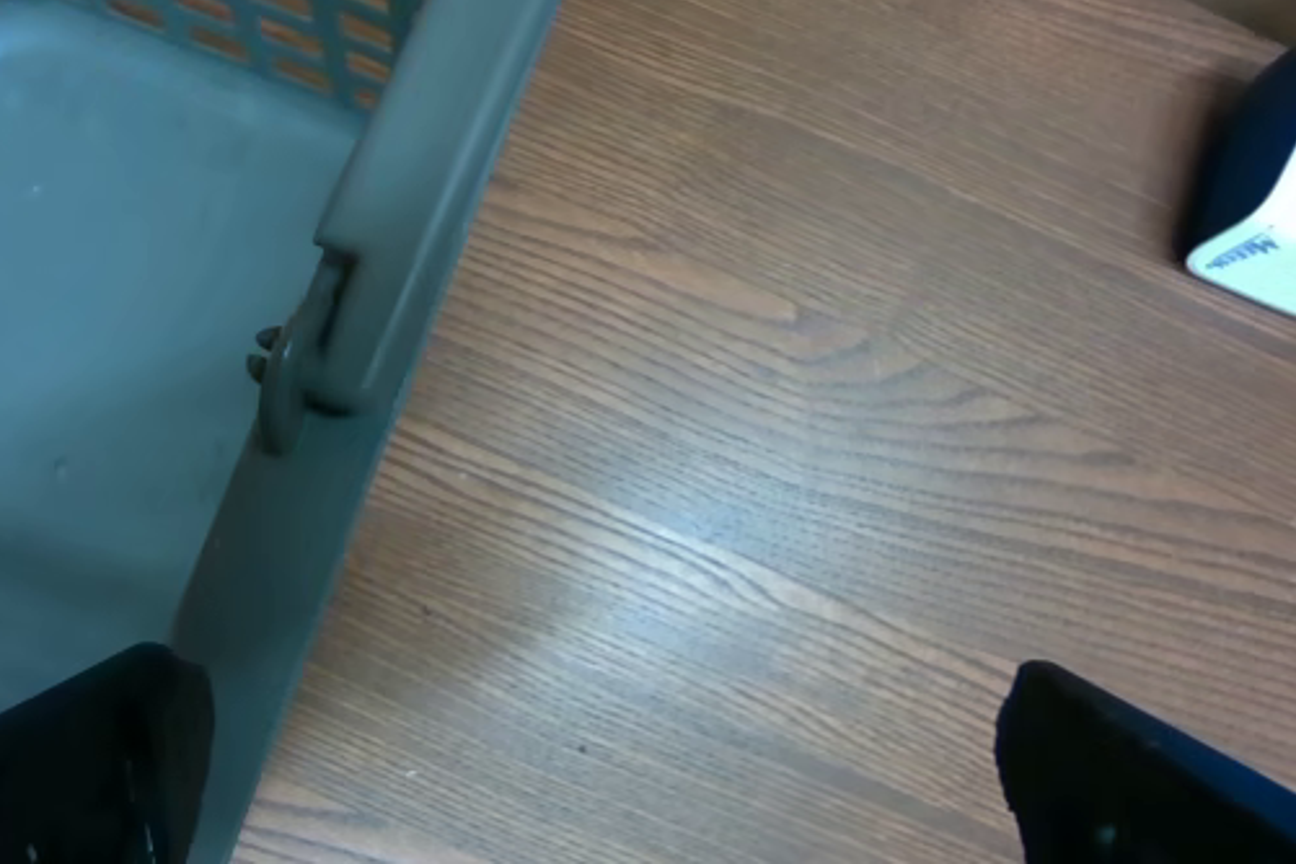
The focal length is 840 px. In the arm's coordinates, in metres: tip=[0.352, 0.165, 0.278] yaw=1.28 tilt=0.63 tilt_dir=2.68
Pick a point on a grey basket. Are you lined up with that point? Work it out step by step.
Grey basket: at (24, 322)
Where the gripper would land, going straight down: (511, 577)
Error right in the picture: about -0.211 m
Error up in the picture: about 0.106 m
Picture right, in the arm's axes = (cos(yaw), sin(yaw)) = (cos(1.28), sin(1.28)) = (0.287, 0.958)
Picture up, in the arm's axes = (-sin(yaw), cos(yaw)) = (-0.958, 0.287)
Move = error right * picture right + error up * picture up = -0.211 * (0.287, 0.958) + 0.106 * (-0.958, 0.287) = (-0.162, -0.172) m
Goal = tip + move = (0.352, 0.165) + (-0.162, -0.172) = (0.190, -0.007) m
Length of the move = sqrt((-0.162)^2 + (-0.172)^2) = 0.236 m
Lined up (within 0.02 m)? 0.236 >= 0.02, so no
